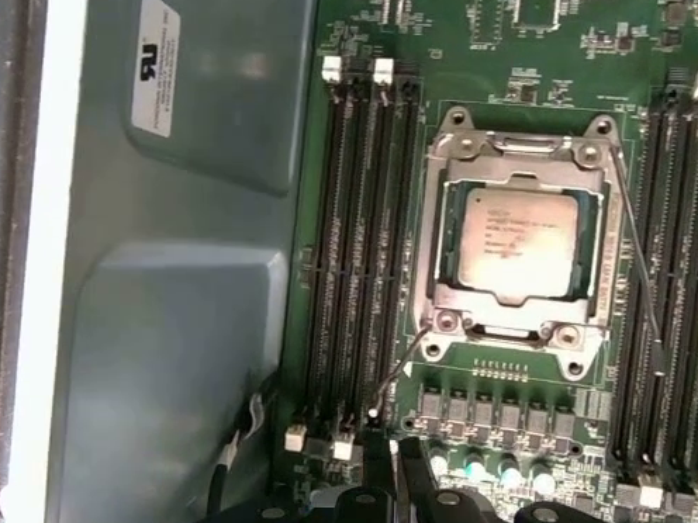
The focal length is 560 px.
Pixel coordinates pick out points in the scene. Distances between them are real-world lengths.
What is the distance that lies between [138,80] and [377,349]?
0.478 ft

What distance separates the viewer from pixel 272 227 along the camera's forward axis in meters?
0.220

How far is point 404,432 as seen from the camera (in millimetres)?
234

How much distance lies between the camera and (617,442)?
0.698 feet

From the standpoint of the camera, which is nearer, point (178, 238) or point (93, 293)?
point (93, 293)

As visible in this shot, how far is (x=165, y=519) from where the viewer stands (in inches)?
6.52

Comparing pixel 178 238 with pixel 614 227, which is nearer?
pixel 178 238

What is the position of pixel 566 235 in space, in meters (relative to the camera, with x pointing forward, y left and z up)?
(0.212, -0.084, 0.010)

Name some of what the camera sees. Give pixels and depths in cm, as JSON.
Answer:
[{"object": "cpu", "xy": [522, 239], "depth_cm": 21.5}]

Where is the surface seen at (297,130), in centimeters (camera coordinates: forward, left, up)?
(23.7, 2.2, 5.5)

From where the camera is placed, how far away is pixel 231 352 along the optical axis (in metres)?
0.207

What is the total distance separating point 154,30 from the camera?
13.1 cm

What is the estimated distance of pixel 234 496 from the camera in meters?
0.213

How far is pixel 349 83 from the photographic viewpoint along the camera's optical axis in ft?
0.736

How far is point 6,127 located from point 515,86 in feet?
0.614

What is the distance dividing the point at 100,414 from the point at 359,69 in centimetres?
15.6

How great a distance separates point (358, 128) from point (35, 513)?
0.180 meters
